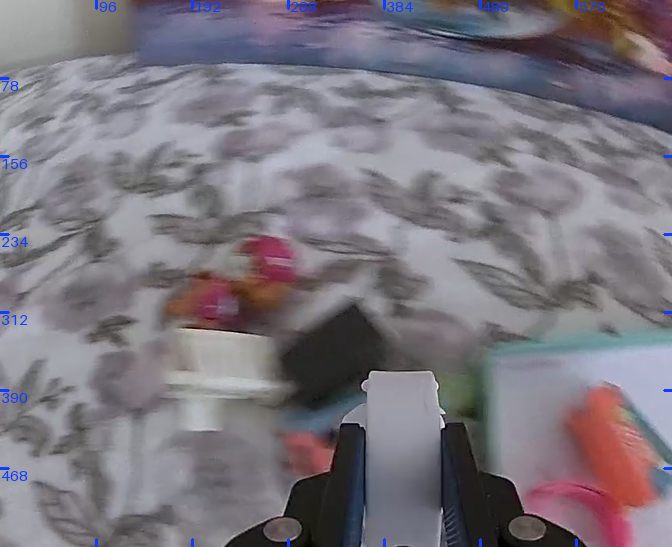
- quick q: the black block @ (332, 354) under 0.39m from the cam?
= Yes
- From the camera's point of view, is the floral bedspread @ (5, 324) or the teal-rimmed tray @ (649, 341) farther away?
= floral bedspread
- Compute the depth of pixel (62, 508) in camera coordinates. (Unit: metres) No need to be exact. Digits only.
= 0.22
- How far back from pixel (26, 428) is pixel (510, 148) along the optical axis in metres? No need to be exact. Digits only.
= 0.11
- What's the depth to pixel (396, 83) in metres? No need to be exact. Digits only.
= 0.40
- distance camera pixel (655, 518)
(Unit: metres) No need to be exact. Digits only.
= 0.20
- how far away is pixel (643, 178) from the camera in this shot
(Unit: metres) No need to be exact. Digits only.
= 0.34
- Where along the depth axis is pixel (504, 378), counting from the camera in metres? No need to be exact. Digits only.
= 0.25
